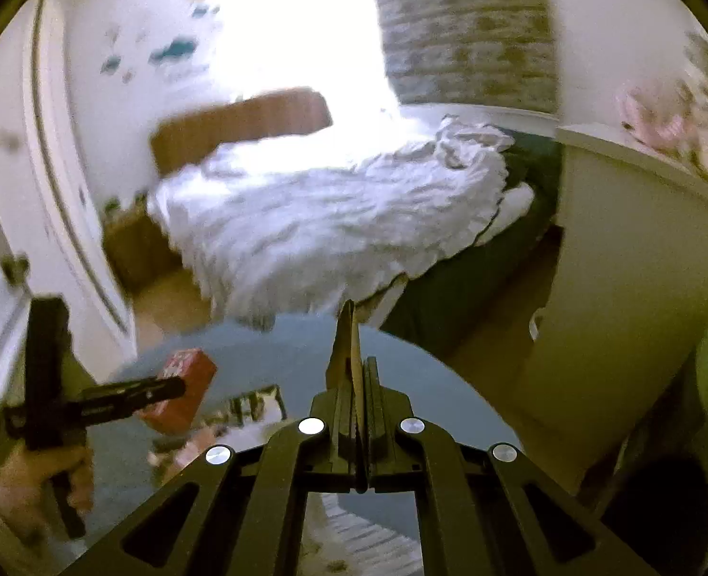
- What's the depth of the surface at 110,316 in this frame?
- 115.0 centimeters.
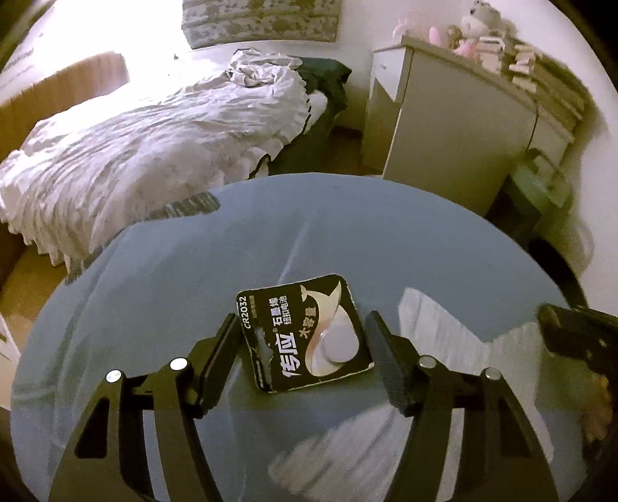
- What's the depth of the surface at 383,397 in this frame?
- 10.5 centimeters.
